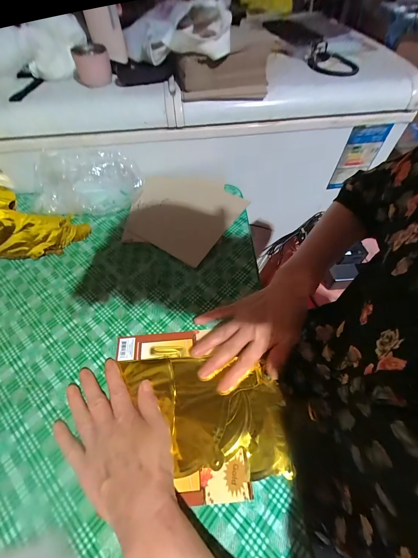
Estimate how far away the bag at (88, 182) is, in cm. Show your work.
Edges: (36, 181), (141, 183)
Physical size ≈ 21.2 cm
Size in the image = √((141 − 36)² + (183 − 181)²) = 105 px
Focal length ≈ 240 px
Distance from the camera = focal length × physical size / size in the image = 240 × 21.2 / 105 = 48.5 cm
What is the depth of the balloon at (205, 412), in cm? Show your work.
Edges: (132, 399), (282, 399)
Physical size ≈ 18.9 cm
Size in the image = 282 − 132 = 150 px
Distance from the camera = focal length × physical size / size in the image = 240 × 18.9 / 150 = 30.2 cm
